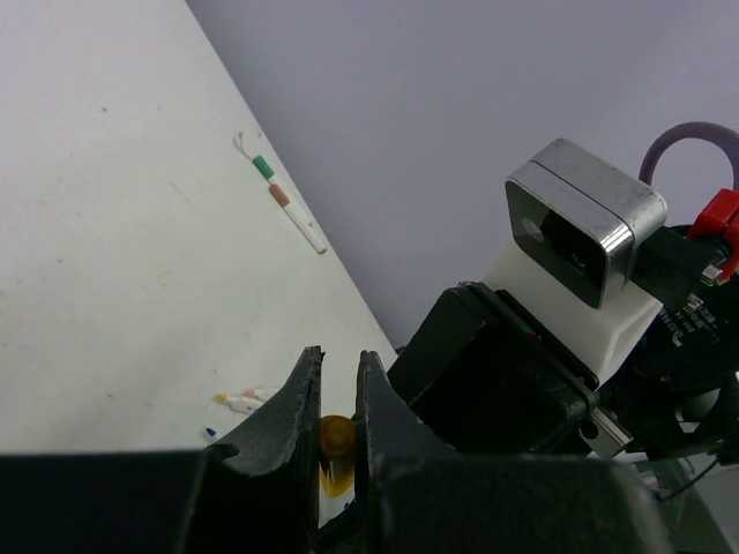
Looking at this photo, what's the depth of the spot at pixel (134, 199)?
about 36.8 centimetres
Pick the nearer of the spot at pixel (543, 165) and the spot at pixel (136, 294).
the spot at pixel (543, 165)
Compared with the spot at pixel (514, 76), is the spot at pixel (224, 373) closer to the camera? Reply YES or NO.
YES
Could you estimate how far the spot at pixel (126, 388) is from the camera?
about 29.4 centimetres
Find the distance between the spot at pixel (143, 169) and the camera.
about 39.2 centimetres
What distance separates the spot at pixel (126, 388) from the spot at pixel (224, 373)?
about 9.5 centimetres
